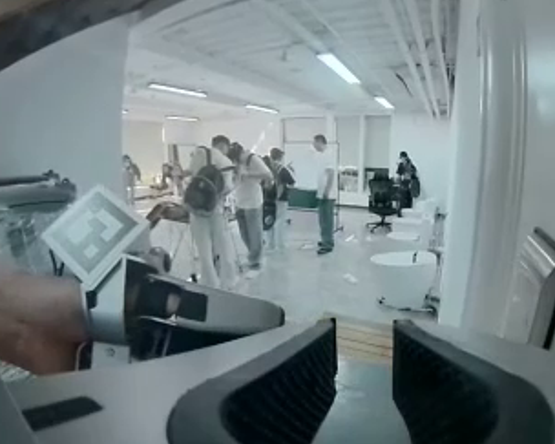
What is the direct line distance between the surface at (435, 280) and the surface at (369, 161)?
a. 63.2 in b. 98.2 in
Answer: b
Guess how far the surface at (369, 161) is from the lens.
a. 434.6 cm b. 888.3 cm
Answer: a
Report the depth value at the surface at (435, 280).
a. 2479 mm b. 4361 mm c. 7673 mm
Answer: a
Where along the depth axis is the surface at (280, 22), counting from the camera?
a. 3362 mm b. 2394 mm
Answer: b
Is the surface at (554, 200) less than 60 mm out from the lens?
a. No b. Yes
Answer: a
